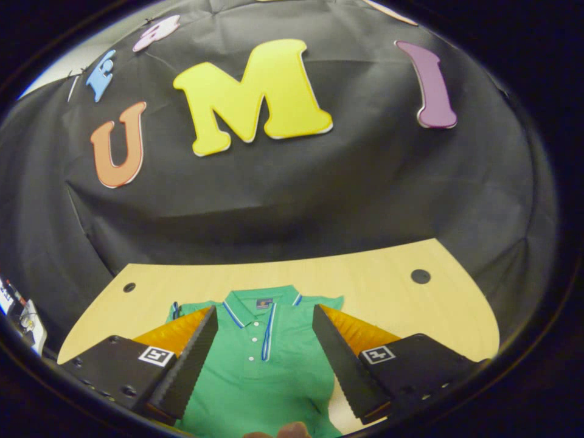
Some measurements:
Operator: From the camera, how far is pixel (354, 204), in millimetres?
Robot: The depth is 490 millimetres.
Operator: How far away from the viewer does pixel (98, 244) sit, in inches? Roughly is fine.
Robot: 24 inches or so.
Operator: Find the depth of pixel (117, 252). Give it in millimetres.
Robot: Roughly 639 millimetres from the viewpoint.
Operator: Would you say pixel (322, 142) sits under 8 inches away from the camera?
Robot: No.
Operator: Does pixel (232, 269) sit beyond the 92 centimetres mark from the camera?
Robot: No.
